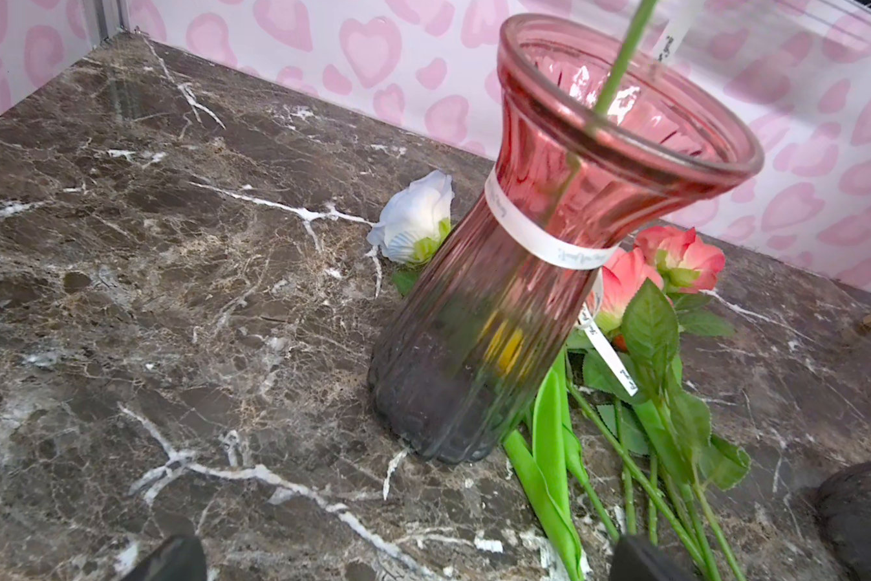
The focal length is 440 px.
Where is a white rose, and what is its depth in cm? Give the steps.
Location: (409, 233)
Edge pixels: (390, 258), (446, 175)
Apparent span = √((446 − 390)² + (258 − 175)²) = 100 px
Actual span ≈ 7.7 cm
Depth = focal length × actual span / apparent span = 440 × 7.7 / 100 = 33.9 cm
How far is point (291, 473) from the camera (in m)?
0.252
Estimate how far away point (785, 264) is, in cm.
61.1
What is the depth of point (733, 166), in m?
0.132
